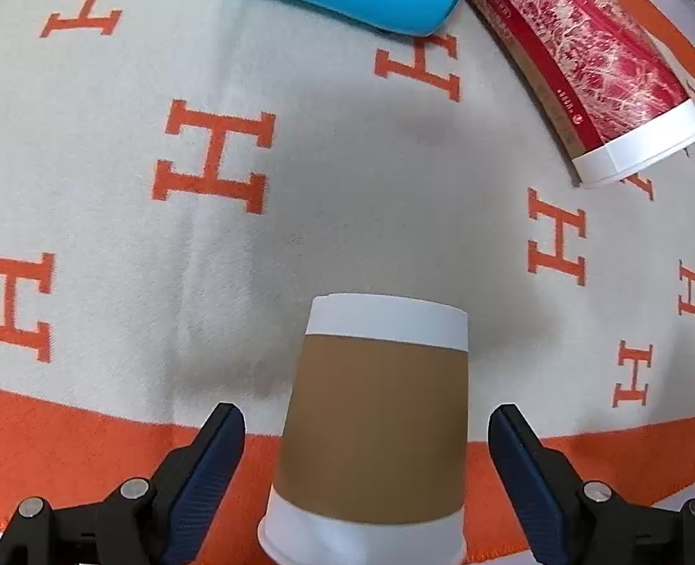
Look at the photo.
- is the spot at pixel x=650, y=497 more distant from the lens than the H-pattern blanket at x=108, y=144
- Yes.
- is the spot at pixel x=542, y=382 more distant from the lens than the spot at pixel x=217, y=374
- Yes.
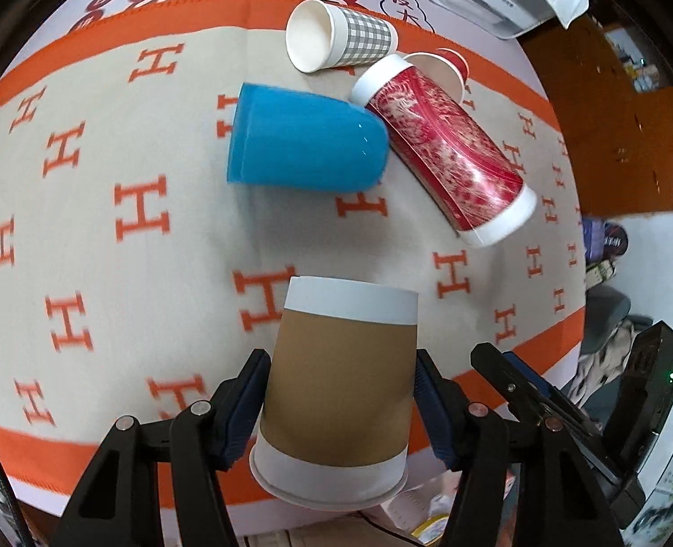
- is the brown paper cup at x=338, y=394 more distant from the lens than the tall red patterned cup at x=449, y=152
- No.
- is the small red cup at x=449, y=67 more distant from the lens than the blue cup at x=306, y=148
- Yes.
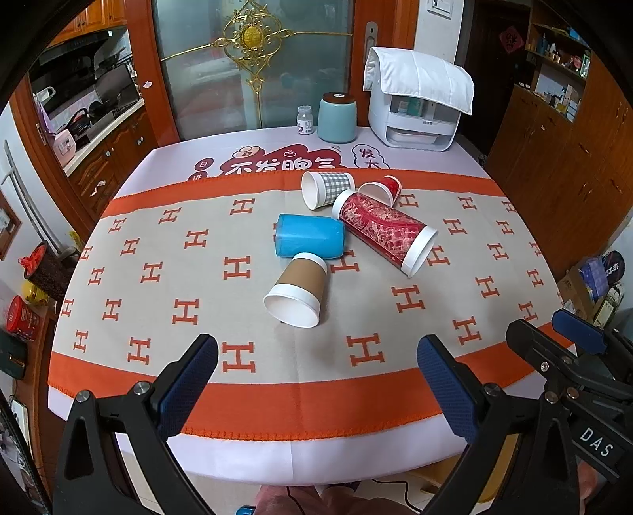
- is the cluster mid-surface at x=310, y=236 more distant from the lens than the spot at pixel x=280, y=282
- Yes.
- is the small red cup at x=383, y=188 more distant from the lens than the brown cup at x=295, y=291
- Yes.
